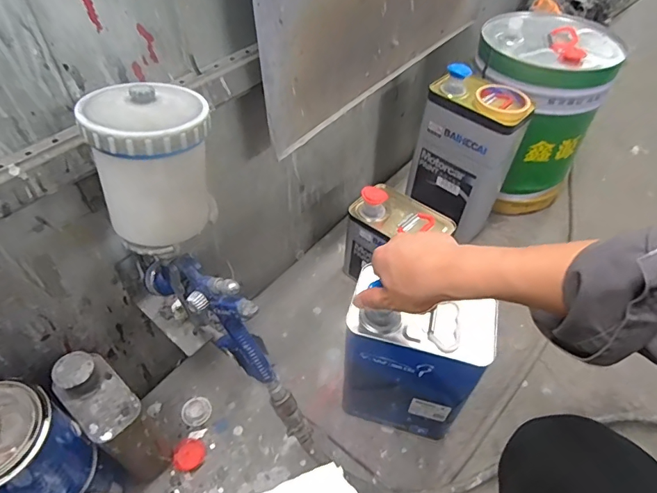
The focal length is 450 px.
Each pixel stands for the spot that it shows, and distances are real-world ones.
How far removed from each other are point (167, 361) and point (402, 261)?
491 mm

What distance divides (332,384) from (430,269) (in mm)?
413

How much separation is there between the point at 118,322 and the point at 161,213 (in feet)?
0.978

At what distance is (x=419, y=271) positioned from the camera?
406mm

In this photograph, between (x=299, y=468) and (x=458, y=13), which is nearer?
(x=299, y=468)

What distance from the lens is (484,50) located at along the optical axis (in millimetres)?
869

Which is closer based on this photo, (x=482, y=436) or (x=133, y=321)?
(x=133, y=321)

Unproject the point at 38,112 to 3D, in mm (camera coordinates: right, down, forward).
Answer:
(-258, -119, 401)

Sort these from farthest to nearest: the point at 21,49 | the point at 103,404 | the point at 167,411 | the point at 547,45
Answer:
the point at 547,45 → the point at 167,411 → the point at 103,404 → the point at 21,49

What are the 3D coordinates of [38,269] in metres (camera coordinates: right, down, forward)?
(-0.304, 0.024, 0.472)

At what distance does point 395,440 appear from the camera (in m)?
0.683

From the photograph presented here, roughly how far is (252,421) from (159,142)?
504 millimetres

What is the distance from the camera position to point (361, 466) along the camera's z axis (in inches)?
26.19

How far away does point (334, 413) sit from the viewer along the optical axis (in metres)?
0.714

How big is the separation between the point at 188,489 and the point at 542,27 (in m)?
1.047

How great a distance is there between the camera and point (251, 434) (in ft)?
2.250

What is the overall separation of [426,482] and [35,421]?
1.662 ft

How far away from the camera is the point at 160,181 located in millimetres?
355

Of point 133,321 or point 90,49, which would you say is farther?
point 133,321

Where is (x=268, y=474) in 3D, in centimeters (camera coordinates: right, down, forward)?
(-8.6, 32.9, 64.8)

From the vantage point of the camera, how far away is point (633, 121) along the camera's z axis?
1291 mm

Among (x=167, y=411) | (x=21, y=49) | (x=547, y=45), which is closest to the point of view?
(x=21, y=49)

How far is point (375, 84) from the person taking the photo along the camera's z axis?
2.439 feet
